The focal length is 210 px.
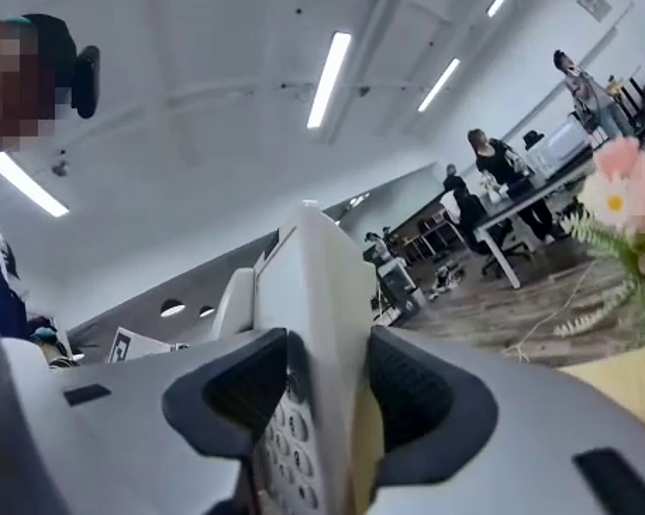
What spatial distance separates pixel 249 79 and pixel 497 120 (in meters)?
5.381

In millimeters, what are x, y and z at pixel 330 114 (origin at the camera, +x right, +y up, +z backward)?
(145, 2745, -3545)

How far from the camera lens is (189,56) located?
156.0 centimetres

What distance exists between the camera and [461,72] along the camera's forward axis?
3.320 meters

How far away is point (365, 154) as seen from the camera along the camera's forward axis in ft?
14.988

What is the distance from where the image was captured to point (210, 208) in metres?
3.245

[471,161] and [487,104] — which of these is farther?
[471,161]

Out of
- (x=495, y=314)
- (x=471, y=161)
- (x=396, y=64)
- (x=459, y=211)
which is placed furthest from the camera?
(x=471, y=161)

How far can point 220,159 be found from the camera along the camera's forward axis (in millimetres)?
3382

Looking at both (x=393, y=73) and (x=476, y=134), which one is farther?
(x=393, y=73)

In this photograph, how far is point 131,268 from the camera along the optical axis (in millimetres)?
2691

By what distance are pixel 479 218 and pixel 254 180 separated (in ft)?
11.571

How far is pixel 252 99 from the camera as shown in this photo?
8.380 feet

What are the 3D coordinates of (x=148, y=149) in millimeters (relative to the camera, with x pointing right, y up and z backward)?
(-2572, 1483, -2360)

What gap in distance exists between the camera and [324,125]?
12.589 ft

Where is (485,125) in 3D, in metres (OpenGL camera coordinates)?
(4.000, 3.073, -3.795)

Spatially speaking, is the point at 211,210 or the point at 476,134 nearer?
the point at 476,134

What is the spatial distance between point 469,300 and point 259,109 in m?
4.054

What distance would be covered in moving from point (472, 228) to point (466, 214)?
21.1 cm

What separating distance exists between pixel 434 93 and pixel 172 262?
18.506ft

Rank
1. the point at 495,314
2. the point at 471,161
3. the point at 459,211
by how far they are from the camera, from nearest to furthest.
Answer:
the point at 495,314 → the point at 459,211 → the point at 471,161

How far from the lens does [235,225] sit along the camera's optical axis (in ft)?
10.838

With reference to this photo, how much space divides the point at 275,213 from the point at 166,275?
199.0 cm
